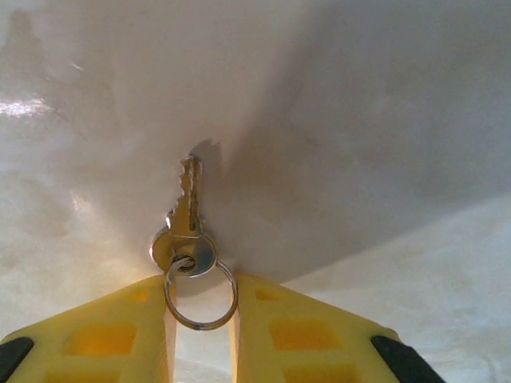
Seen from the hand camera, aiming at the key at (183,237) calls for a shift up.
